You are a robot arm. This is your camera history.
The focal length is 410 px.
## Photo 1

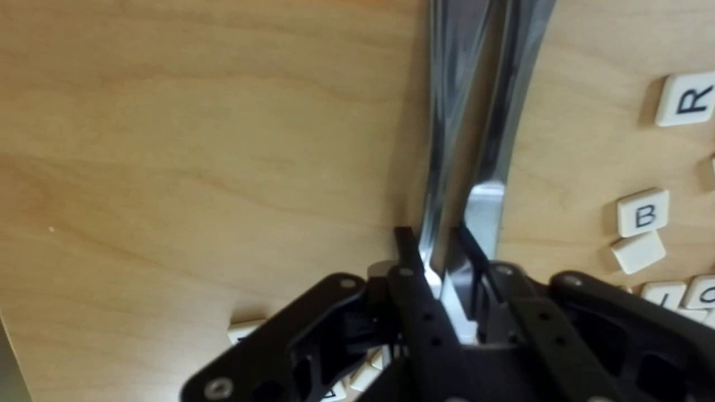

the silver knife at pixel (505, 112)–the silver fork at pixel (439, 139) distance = 1.0 inches
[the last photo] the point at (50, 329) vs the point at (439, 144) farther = the point at (50, 329)
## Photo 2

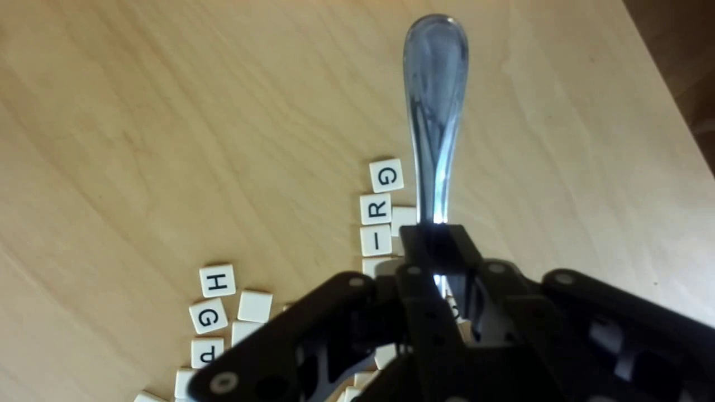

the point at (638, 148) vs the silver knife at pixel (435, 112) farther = the point at (638, 148)
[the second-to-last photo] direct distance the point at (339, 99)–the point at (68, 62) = 3.5 inches
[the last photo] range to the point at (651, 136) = 10.5 inches
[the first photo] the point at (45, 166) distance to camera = 5.9 inches
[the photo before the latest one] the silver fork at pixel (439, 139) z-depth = 5.9 inches
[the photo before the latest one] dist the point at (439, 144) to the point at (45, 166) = 5.7 inches
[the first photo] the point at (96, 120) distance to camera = 5.6 inches
